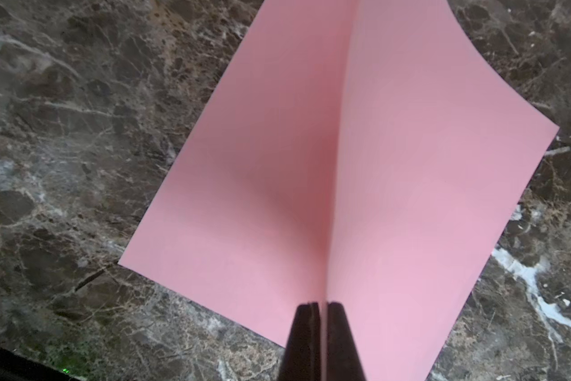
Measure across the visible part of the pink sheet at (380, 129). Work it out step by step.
Real size ~ 18.9 cm
Endpoints: (236, 53), (516, 202)
Size in the image = sqrt((516 - 236)**2 + (202 - 53)**2) = 317 px
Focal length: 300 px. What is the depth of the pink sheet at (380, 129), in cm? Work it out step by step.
Depth = focal length * real size / size in the image = 300 * 18.9 / 317 = 17.9 cm
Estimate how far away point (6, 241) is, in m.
0.15
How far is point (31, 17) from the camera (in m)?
0.14
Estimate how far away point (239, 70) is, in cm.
16.0
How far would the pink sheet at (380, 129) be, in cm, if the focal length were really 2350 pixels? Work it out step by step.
Depth = focal length * real size / size in the image = 2350 * 18.9 / 317 = 140.1 cm
